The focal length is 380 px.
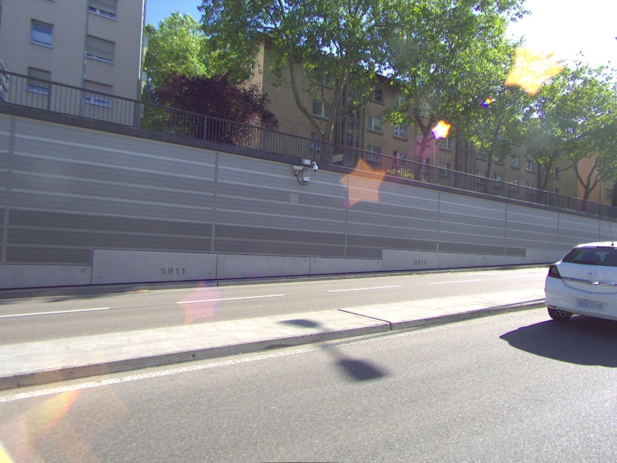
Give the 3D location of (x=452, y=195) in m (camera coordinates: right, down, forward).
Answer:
(7.81, -1.90, 20.80)

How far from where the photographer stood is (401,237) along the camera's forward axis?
61.7ft

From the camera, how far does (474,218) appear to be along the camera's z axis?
21.8 metres

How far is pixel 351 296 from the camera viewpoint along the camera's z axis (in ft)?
31.5

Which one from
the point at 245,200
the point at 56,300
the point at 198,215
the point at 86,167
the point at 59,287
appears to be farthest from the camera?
the point at 245,200

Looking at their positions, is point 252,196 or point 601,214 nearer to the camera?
point 252,196

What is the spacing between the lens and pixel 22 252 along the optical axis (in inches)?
424

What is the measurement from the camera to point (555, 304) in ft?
19.1

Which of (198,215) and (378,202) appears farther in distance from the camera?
(378,202)

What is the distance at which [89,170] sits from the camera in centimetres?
1170

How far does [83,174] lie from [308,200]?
8.21 meters

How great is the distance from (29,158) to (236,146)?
6.39 metres

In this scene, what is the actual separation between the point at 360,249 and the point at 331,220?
203 centimetres

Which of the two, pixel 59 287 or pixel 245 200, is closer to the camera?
pixel 59 287

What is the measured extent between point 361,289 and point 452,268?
1044cm

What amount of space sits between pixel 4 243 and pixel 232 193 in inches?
275

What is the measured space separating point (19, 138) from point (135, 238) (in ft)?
13.7

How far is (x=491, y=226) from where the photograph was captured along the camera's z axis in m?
22.7

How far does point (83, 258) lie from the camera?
1160 cm

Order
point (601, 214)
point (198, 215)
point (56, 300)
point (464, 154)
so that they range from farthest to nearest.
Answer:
point (464, 154) → point (601, 214) → point (198, 215) → point (56, 300)

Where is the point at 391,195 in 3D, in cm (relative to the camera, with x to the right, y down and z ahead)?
(403, -168, 1843)

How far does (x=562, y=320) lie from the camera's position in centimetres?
657

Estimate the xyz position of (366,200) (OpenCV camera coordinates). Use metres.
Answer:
(2.70, -1.36, 17.64)
